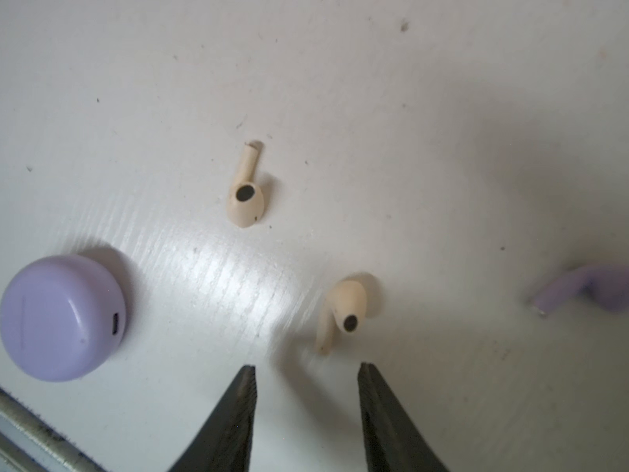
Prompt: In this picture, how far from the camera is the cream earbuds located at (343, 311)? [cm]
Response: The depth is 10 cm.

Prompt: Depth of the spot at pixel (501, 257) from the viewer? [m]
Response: The spot at pixel (501, 257) sits about 0.10 m away.

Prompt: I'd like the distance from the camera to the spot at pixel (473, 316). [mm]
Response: The camera is 102 mm from the spot at pixel (473, 316).

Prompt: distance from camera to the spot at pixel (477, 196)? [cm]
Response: Approximately 10 cm.

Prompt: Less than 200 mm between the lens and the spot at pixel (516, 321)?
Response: yes

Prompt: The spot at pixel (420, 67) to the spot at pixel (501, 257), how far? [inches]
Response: It's about 3 in.

